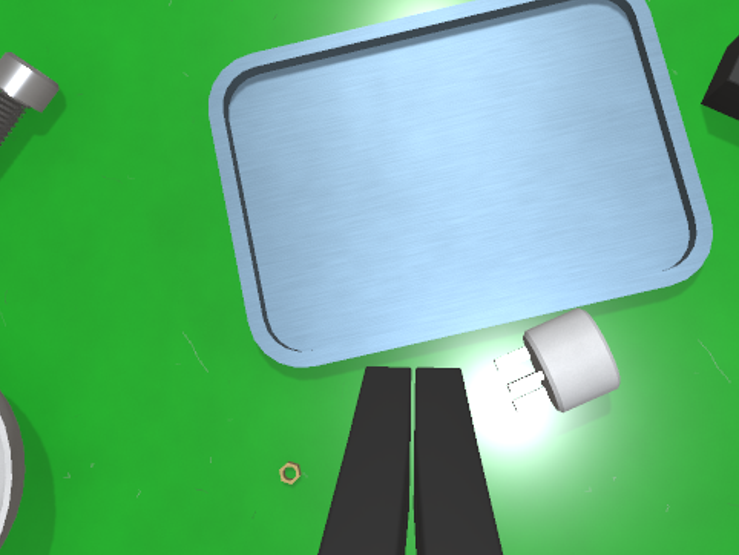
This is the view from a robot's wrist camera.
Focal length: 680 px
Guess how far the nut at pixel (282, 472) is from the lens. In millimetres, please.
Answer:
Approximately 360 mm.
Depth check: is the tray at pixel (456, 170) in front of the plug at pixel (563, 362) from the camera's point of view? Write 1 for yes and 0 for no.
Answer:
0
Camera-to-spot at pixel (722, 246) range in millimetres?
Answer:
Approximately 351 mm.
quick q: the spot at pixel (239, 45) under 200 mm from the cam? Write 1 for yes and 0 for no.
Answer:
0
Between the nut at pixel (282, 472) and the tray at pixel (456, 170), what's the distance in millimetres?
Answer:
Approximately 182 mm.
